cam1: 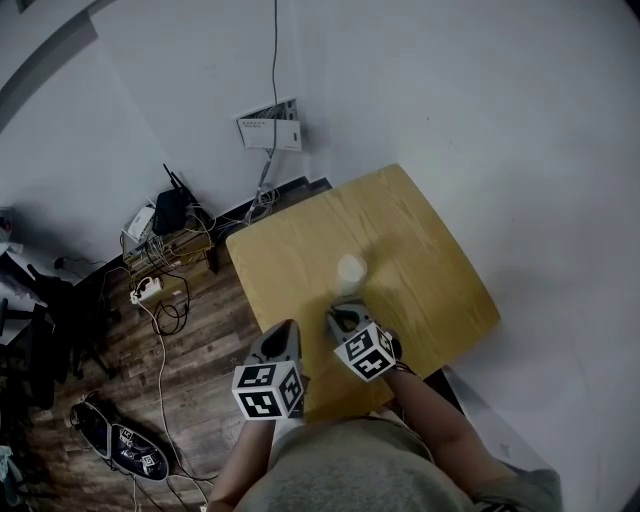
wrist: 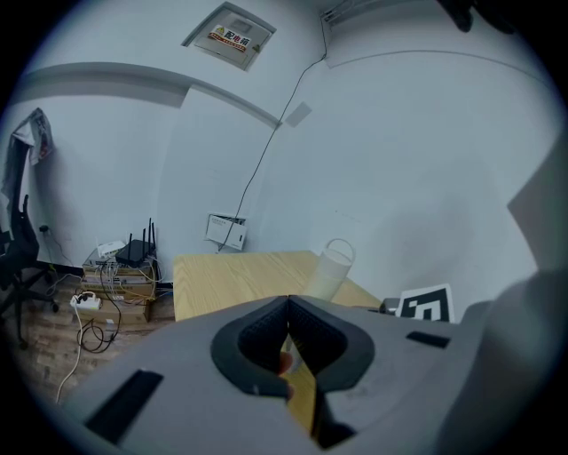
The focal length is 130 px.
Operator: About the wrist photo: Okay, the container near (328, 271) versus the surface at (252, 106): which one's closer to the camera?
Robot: The container near (328, 271).
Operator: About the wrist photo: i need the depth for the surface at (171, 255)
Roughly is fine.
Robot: Around 79 centimetres.
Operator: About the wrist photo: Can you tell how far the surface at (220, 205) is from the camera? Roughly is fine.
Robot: Around 89 centimetres.
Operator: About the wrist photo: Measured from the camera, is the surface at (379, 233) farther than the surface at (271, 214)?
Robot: No.
